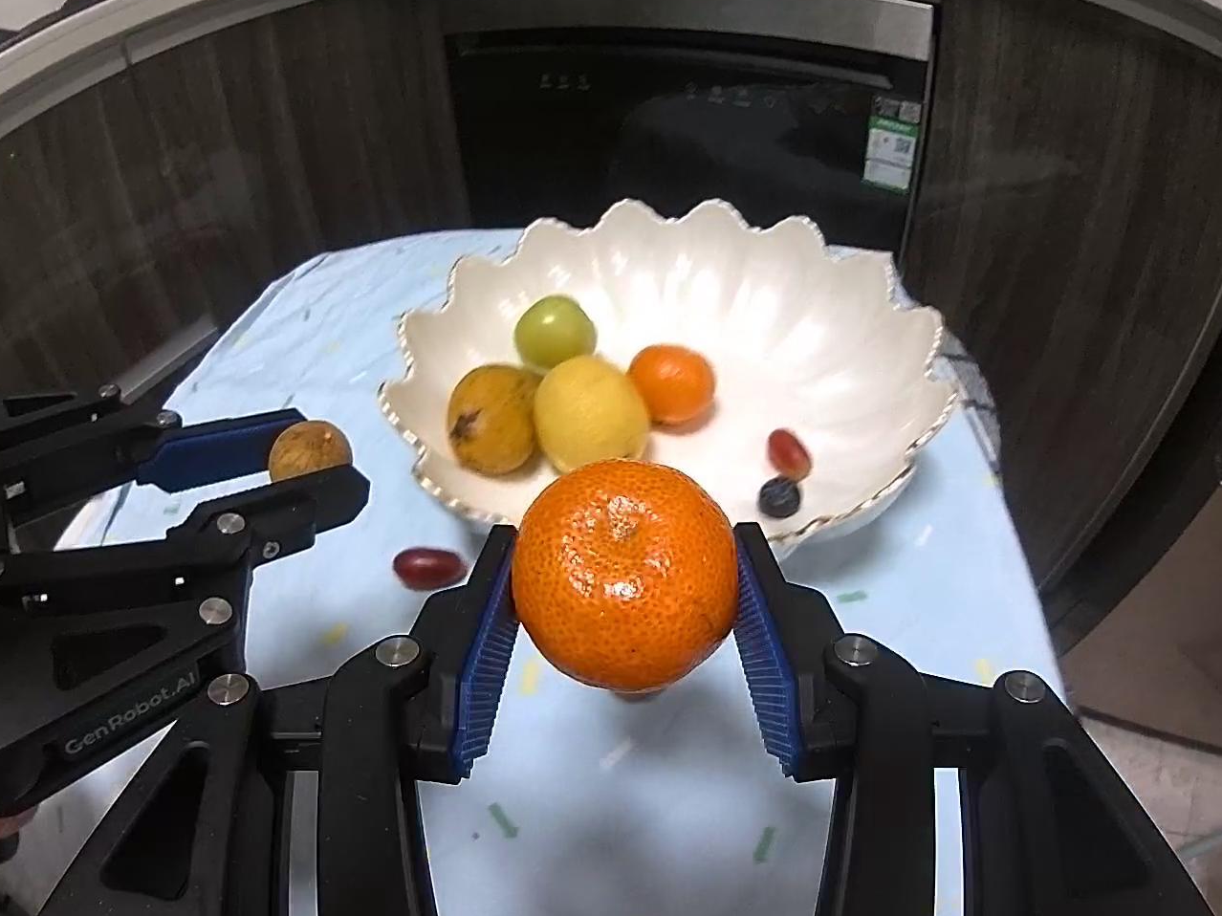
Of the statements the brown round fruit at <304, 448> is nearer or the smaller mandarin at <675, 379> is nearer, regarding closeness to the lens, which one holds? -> The brown round fruit is nearer.
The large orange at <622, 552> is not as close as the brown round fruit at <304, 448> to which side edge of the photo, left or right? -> Left.
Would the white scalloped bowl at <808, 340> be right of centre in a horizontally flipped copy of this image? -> No.
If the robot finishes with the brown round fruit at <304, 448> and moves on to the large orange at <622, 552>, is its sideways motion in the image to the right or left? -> Right.
